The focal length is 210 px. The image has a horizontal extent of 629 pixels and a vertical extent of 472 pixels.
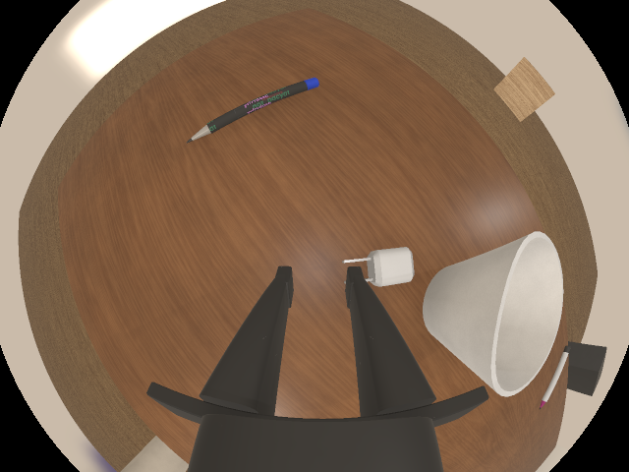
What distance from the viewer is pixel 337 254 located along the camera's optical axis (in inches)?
5.31

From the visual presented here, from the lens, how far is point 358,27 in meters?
1.500

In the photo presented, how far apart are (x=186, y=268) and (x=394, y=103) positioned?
228 millimetres

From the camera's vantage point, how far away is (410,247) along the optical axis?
138 mm

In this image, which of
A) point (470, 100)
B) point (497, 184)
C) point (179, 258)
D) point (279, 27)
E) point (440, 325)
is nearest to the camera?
point (440, 325)

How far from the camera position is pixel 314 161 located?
0.475ft

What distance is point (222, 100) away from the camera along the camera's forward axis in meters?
0.152

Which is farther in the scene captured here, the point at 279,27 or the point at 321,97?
the point at 279,27

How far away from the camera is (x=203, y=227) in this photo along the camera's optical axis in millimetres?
134

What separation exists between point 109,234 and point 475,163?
0.363m

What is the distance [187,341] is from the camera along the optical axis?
120mm

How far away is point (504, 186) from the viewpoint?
0.504 feet

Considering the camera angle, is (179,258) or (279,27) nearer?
(179,258)

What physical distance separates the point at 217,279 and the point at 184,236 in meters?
0.042

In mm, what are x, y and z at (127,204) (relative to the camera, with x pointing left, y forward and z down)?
(172, 133, -29)

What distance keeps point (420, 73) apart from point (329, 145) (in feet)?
0.572

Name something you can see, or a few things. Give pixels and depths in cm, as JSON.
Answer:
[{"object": "charger", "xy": [388, 266], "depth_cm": 11.4}, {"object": "cup", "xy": [479, 305], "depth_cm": 6.8}, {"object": "pen", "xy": [256, 106], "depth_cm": 14.4}]

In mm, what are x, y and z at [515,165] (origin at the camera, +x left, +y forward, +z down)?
(-2020, 1291, -706)
